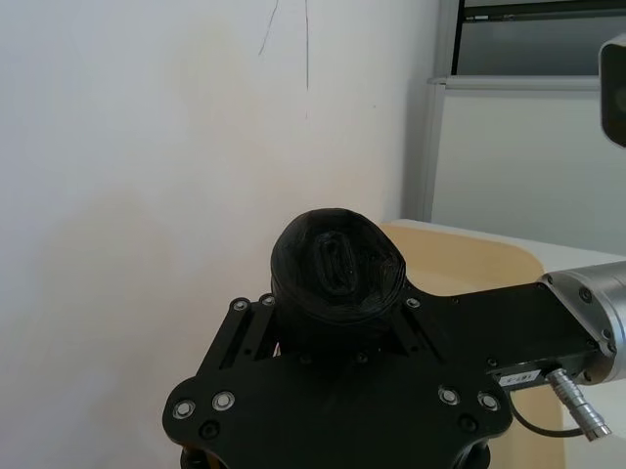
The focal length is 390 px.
**Question:** Along the viewing direction, how far away is the spot at 379,412? (Unit: centimeters)
**Answer:** 11.3 centimetres

**Question:** Distance of the spot at 238,439 from the lens? (Unit: centimeters)
**Answer:** 10.5 centimetres

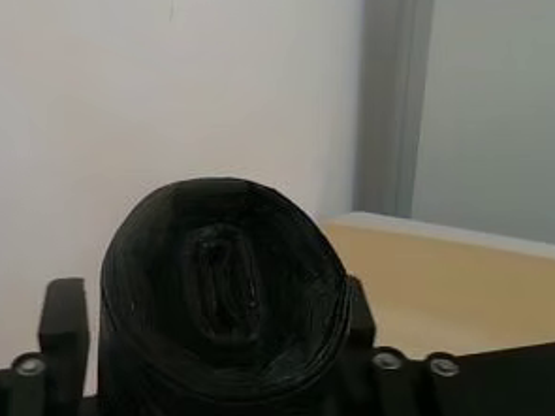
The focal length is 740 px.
**Question:** Along the viewing direction, how far away is the spot at 158,268? (Unit: centimeters)
**Answer:** 14.0 centimetres

**Question:** Distance of the spot at 401,12 from the lens? (Unit: centimeters)
**Answer:** 93.0 centimetres

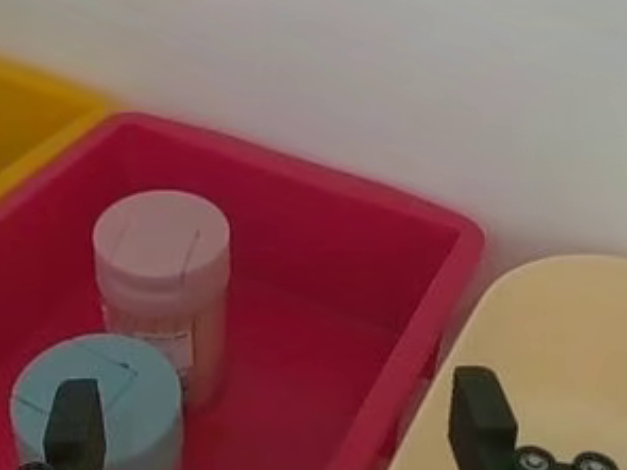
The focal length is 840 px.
**Question:** Along the viewing direction, how far away is the spot at 472,203? (Unit: centimeters)
**Answer:** 35.0 centimetres

**Question:** Distance of the spot at 179,269 from the lens? (Unit: centimeters)
**Answer:** 28.5 centimetres

